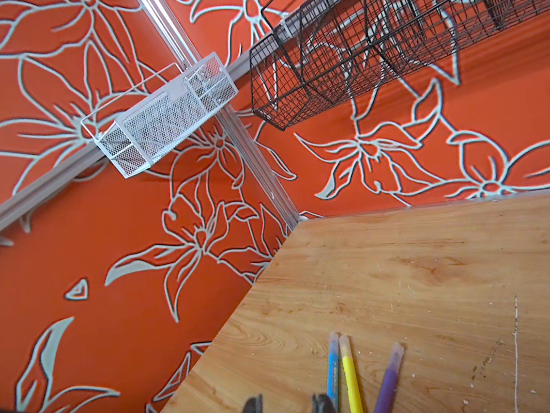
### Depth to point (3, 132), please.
57.1 centimeters

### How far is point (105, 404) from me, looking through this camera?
60.8 centimeters

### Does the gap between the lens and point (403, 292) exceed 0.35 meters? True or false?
true

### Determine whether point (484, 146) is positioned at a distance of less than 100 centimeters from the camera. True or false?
true

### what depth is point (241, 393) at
52.8 centimeters

